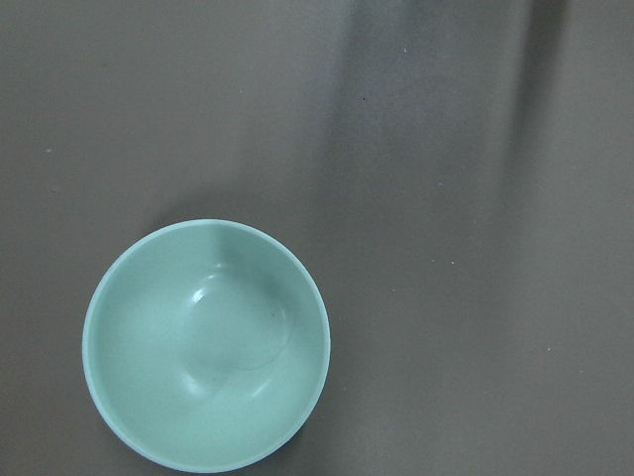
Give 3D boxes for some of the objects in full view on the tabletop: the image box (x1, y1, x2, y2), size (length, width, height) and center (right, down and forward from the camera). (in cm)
light green bowl: [82, 220, 330, 472]; [13.1, 13.0, 5.2]; [-6.1, 6.0, 27.5] cm

